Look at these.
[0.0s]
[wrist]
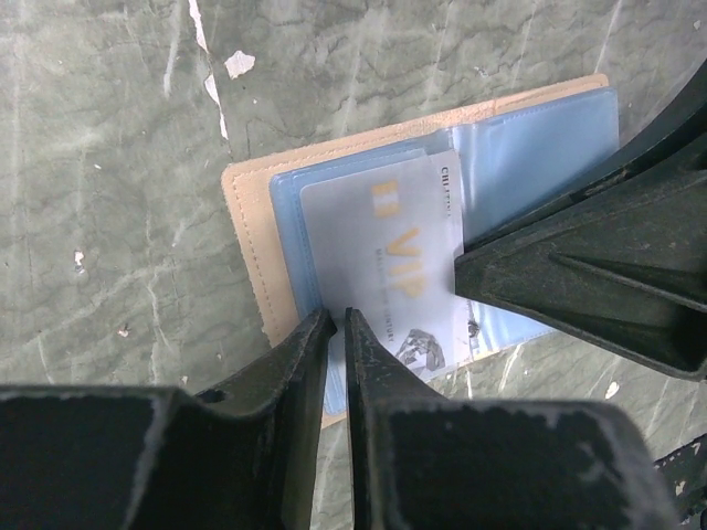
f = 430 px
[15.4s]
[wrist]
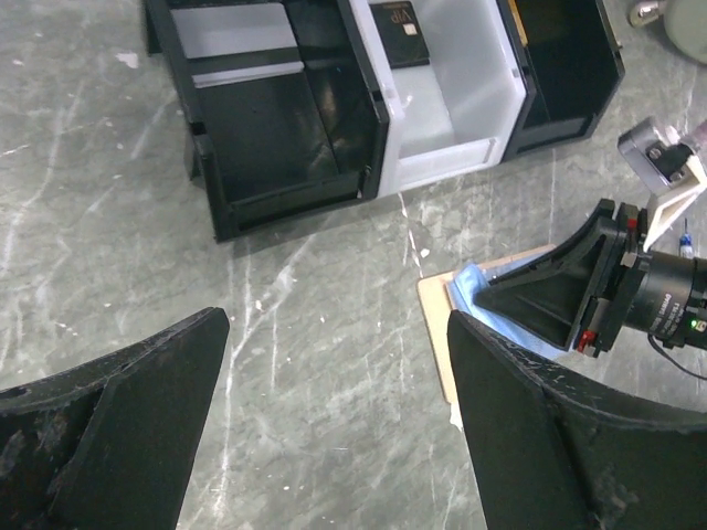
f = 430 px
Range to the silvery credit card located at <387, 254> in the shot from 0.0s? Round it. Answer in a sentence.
I'd say 15 centimetres.
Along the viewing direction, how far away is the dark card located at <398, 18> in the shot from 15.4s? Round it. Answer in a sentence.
That's 37 centimetres.
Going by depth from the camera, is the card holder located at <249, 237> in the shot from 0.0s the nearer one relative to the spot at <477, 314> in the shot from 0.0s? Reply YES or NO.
YES.
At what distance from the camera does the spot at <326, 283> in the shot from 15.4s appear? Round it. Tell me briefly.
33 centimetres or so.
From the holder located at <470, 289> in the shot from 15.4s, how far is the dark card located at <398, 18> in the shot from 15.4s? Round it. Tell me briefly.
Approximately 24 centimetres.
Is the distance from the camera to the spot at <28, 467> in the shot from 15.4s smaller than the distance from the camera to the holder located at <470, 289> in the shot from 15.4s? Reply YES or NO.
YES.
